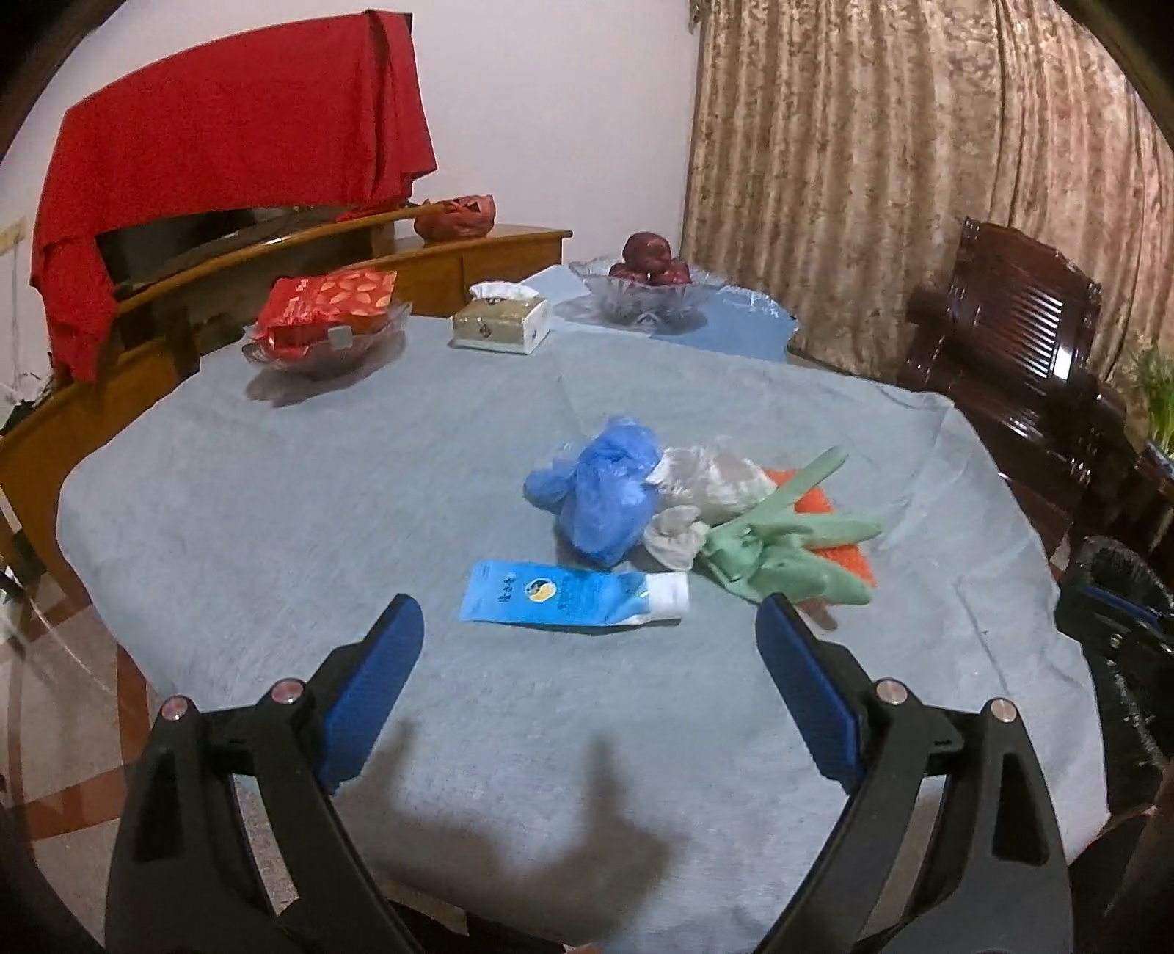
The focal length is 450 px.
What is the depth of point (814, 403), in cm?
48.1
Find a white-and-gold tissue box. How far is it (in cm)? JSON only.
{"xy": [501, 323], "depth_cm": 56.4}
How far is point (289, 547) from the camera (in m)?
0.287
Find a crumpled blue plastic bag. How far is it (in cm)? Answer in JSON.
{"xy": [602, 499], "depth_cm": 27.0}
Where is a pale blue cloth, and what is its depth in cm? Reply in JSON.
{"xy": [294, 528], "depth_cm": 30.3}
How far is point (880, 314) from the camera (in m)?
1.758
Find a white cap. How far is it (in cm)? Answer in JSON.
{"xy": [668, 597], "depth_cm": 24.4}
